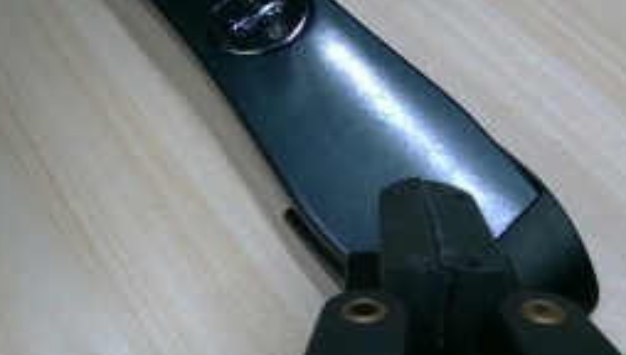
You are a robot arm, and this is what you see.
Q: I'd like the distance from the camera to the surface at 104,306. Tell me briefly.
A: About 5.2 inches from the camera.
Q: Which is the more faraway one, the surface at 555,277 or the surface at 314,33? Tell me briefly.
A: The surface at 314,33, by depth.
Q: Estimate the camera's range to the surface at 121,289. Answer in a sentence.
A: It's 5.2 inches away.
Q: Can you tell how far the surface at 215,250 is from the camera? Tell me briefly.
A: Roughly 5.3 inches from the viewpoint.
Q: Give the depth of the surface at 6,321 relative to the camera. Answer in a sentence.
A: I'd estimate 5.2 inches.
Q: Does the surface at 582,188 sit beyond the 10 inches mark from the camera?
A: No.
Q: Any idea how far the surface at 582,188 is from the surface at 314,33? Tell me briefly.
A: 3.2 inches or so.
